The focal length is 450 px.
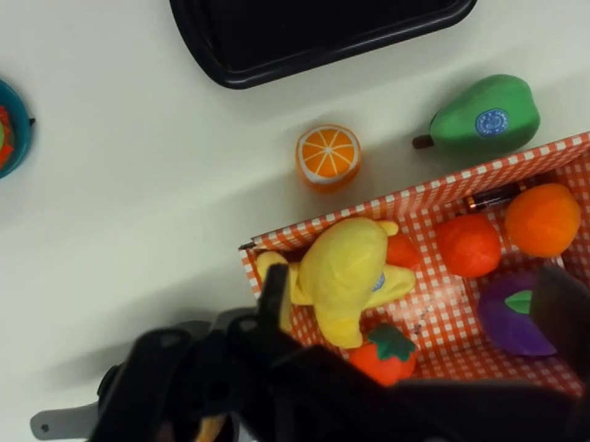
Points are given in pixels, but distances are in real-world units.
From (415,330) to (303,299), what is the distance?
126 millimetres

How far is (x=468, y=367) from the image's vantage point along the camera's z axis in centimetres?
37.0

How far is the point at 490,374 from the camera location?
35.1 cm

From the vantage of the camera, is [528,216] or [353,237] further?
[528,216]

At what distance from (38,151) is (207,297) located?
20.7 cm

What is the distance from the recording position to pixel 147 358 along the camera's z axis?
0.103 metres

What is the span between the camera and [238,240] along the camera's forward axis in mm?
420

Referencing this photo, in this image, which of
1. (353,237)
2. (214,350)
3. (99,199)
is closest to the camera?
(214,350)

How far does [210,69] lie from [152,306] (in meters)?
0.225

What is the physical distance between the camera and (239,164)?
41.4 cm

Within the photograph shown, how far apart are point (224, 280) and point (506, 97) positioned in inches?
11.22

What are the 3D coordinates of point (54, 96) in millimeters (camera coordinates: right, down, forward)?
(-220, -115, 429)

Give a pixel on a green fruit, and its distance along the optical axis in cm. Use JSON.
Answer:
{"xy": [487, 119], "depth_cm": 33.1}

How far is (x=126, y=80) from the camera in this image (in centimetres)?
42.0

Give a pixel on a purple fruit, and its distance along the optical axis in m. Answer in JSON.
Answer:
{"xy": [498, 320], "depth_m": 0.338}

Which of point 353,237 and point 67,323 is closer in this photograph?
point 353,237

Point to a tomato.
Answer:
(379, 368)

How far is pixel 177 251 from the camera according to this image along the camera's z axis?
1.404ft

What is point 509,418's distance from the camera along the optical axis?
8.4 centimetres

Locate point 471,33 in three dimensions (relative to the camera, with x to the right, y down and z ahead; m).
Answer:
(0.152, -0.162, 0.380)
